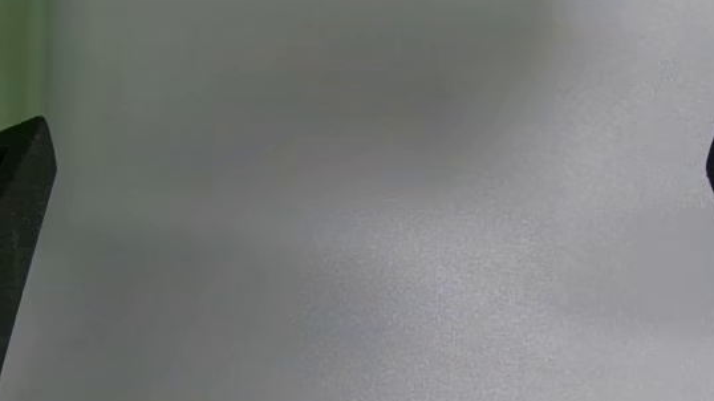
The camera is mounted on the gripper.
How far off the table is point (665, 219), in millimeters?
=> 0 millimetres
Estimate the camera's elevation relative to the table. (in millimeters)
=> 190 millimetres
